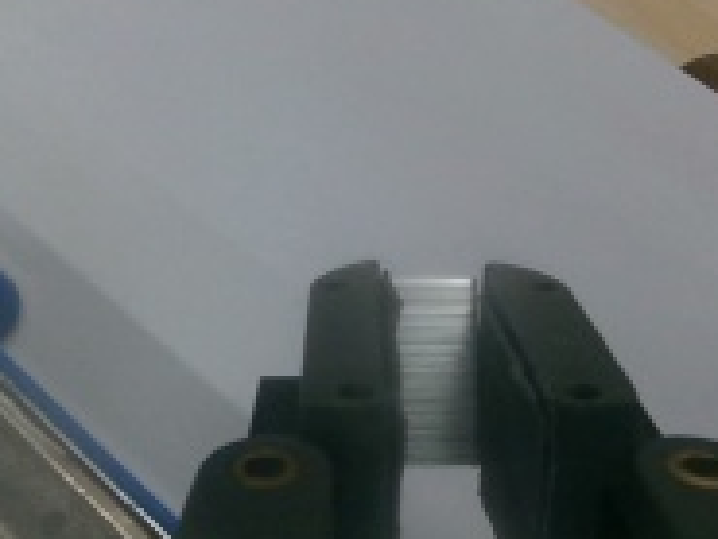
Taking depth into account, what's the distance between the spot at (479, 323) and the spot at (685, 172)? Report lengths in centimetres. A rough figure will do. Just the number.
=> 13
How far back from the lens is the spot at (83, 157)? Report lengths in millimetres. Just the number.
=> 197
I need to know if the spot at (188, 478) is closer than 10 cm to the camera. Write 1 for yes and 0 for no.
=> 0
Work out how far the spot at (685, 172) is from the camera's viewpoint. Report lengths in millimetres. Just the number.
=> 200
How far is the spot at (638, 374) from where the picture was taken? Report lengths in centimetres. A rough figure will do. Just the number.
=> 18
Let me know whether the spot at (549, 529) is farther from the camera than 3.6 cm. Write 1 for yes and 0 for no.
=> 1
